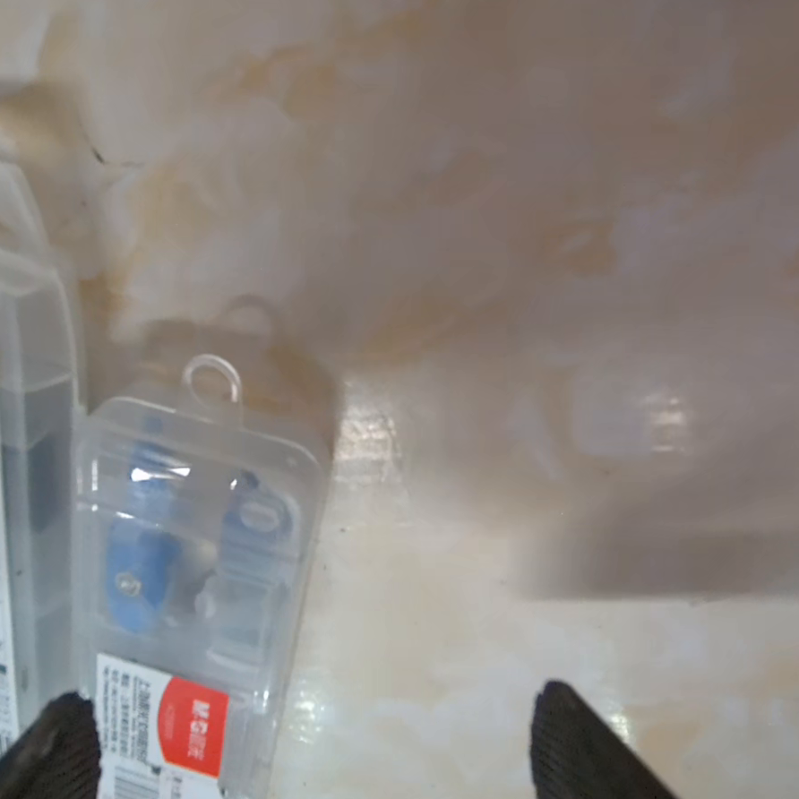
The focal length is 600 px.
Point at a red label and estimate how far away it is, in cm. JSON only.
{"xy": [194, 707], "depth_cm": 11.5}
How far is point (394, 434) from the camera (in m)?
0.102
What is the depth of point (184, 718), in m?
0.117
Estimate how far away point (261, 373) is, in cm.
10.3
